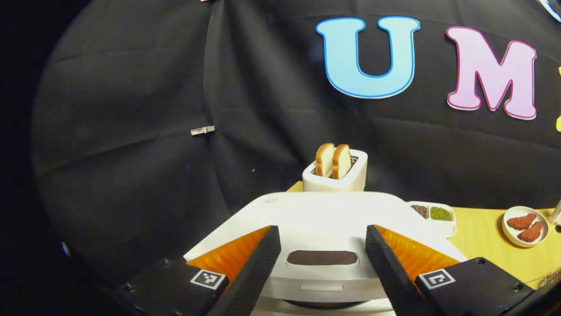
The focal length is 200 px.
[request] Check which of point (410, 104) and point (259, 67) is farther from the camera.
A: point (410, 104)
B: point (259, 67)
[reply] B
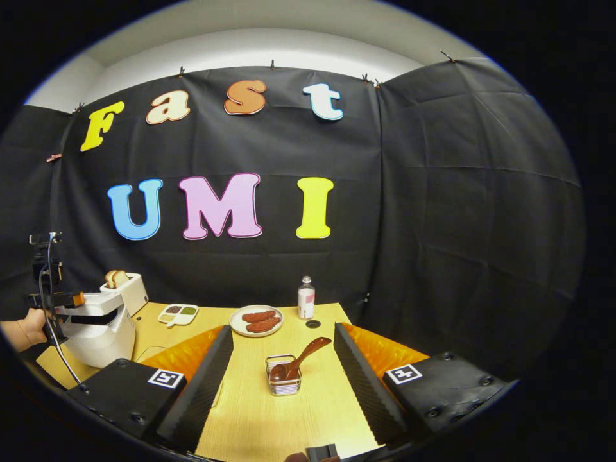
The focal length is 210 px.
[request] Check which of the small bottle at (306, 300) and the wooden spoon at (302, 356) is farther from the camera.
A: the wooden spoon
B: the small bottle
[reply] B
